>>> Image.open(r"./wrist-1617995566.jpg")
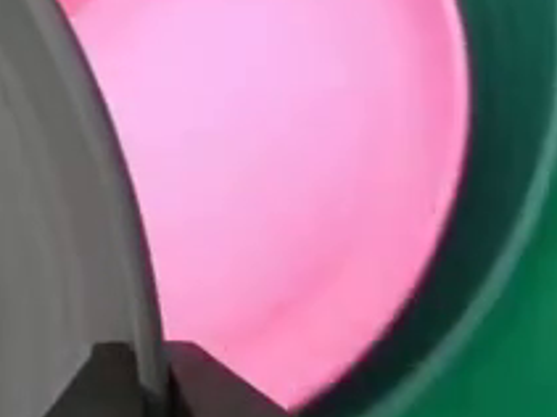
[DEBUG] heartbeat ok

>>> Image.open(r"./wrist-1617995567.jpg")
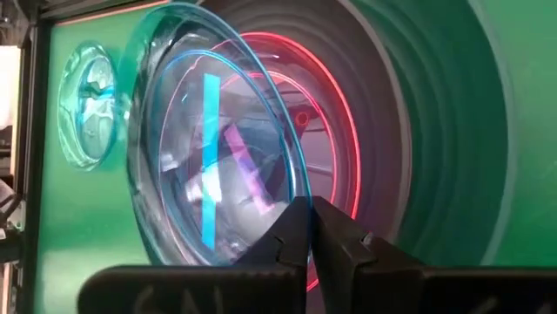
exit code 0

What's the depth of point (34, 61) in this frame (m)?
0.432

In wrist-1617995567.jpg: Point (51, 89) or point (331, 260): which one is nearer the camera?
point (331, 260)

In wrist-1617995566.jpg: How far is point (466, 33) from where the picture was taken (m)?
0.249

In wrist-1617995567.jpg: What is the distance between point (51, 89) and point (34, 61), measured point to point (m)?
0.047

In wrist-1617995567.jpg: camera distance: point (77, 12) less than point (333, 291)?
No.

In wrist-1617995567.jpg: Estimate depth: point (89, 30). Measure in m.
0.361

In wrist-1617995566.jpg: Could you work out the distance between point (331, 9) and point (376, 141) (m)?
0.045

